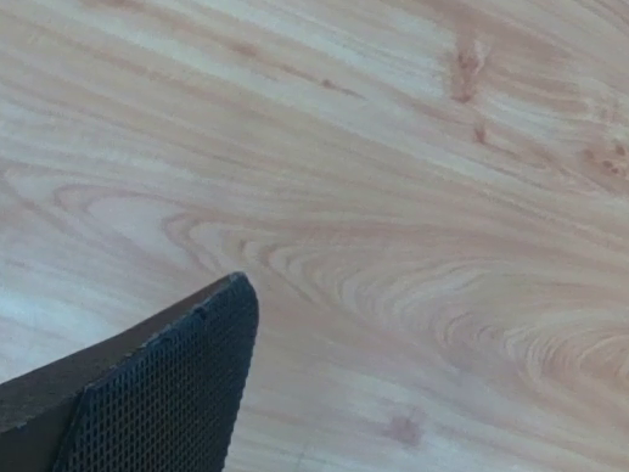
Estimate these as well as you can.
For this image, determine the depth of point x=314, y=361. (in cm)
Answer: 34.9
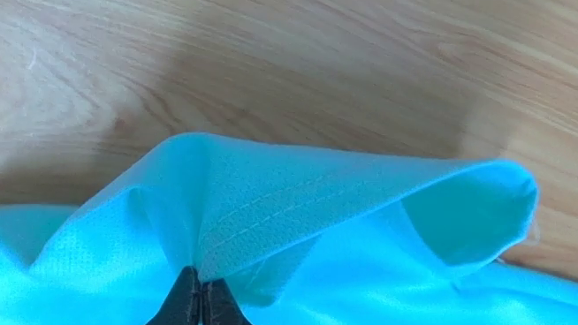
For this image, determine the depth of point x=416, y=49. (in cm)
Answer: 21.4
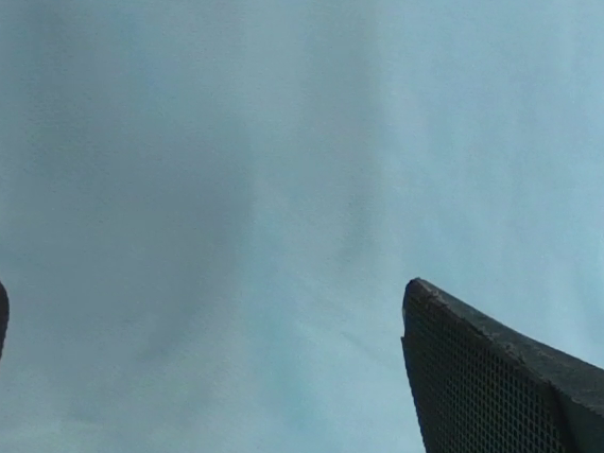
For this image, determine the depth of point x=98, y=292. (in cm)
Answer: 18.0
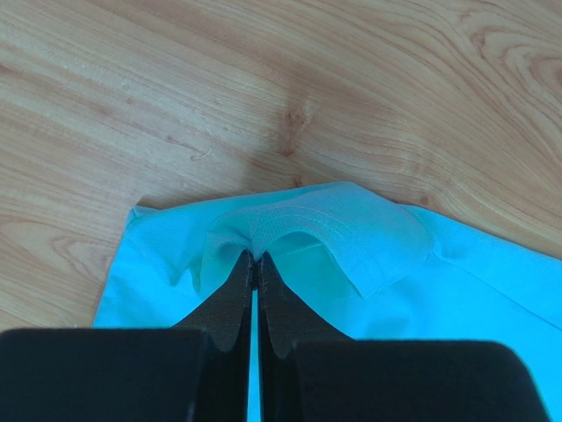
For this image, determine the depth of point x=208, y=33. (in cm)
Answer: 19.8
